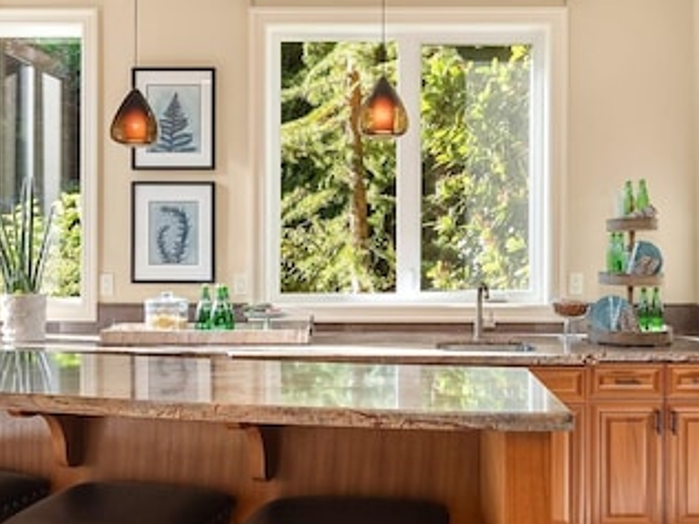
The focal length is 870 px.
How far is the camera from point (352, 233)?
444cm

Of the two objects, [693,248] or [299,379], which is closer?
[299,379]

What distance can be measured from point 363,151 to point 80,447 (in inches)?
97.3

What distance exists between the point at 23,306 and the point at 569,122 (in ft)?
9.02

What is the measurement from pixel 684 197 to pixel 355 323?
1.75 meters

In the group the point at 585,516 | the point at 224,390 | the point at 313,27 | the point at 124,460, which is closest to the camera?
the point at 224,390

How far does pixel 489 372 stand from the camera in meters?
2.19

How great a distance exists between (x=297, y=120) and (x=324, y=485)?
2.61 m

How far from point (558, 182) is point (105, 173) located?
2.26 metres

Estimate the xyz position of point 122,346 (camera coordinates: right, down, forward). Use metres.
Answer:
(-1.03, 0.38, 3.98)

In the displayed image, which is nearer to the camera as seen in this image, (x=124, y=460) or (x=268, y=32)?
(x=124, y=460)

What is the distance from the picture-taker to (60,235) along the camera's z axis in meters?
4.48

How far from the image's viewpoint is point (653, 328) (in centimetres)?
395

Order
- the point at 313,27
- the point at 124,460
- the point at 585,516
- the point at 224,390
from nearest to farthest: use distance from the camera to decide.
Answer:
the point at 224,390 < the point at 124,460 < the point at 585,516 < the point at 313,27

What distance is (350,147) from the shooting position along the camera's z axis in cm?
443

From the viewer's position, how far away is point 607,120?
13.9ft

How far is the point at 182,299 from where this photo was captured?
4.28 m

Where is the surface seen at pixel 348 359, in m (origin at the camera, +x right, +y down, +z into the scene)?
(0.00, 0.40, 3.60)

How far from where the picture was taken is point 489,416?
5.37 ft

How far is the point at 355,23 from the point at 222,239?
1268 millimetres

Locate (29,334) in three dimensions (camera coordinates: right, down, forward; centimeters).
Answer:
(-148, 34, 409)

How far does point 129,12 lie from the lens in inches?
172
